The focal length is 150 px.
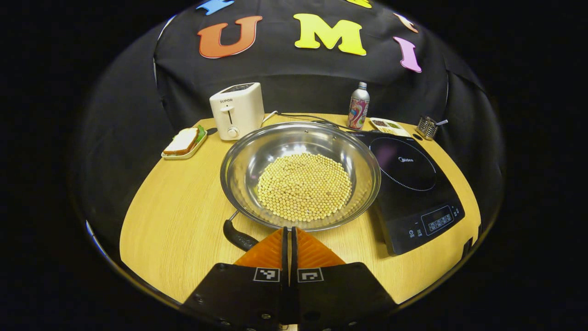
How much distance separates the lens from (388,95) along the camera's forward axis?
54.9 centimetres

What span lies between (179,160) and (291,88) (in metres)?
0.539

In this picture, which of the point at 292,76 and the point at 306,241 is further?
the point at 292,76

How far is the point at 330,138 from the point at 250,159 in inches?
6.61

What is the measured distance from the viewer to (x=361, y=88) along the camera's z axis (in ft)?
1.148

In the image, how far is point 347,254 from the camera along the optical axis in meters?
0.165

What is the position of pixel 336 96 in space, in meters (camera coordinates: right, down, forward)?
(0.201, -0.379, 0.588)

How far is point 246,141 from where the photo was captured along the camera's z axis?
26.1cm

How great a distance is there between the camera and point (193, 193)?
0.813ft

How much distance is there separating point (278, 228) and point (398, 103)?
2.853 feet

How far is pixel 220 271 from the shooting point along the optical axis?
58 millimetres

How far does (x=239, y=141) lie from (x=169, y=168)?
25.6cm

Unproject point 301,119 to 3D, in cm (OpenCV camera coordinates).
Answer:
(3.0, -20.2, 50.4)

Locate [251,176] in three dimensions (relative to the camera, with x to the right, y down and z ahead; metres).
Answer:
(-0.074, 0.016, 0.254)

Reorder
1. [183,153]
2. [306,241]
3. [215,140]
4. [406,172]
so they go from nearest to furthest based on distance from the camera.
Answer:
[306,241] → [406,172] → [183,153] → [215,140]

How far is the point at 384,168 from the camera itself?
24.1 cm

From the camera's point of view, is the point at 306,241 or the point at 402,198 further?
the point at 402,198

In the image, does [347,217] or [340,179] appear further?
[340,179]

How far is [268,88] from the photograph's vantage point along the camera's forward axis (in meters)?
0.548

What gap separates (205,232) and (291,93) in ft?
2.108

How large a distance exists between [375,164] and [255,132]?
227 millimetres

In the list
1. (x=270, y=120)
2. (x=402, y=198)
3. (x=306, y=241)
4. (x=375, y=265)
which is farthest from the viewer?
(x=270, y=120)

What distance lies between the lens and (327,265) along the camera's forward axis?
0.077m
